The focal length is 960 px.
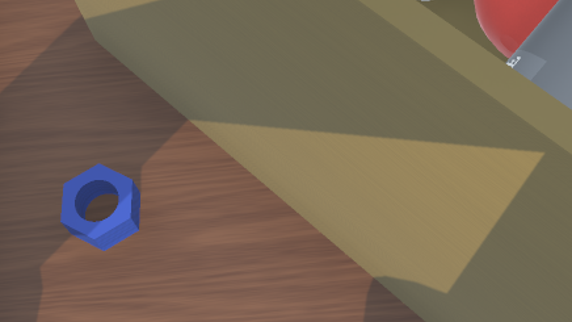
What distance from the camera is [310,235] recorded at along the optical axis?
438 mm

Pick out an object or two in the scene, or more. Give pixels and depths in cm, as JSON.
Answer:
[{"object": "nut", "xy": [91, 189], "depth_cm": 44.7}]

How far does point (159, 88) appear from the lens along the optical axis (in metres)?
0.464

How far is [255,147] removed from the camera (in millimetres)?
411

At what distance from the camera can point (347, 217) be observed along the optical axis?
38.4 centimetres

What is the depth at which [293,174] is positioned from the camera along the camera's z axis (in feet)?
1.300
